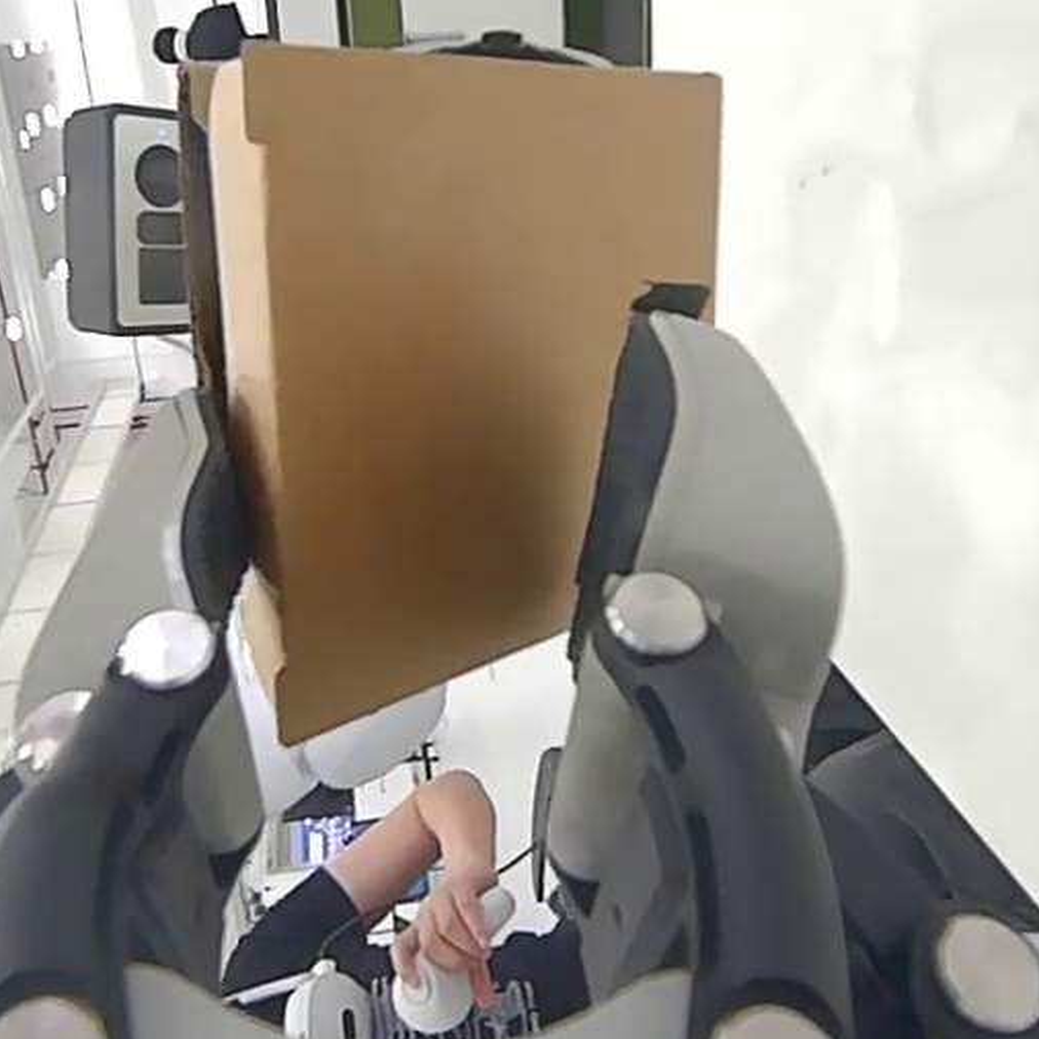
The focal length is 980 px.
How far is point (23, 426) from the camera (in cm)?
657.6
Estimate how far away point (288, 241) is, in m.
0.11
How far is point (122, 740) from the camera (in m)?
0.08
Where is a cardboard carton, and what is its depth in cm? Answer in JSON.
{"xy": [426, 247], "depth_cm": 12.1}
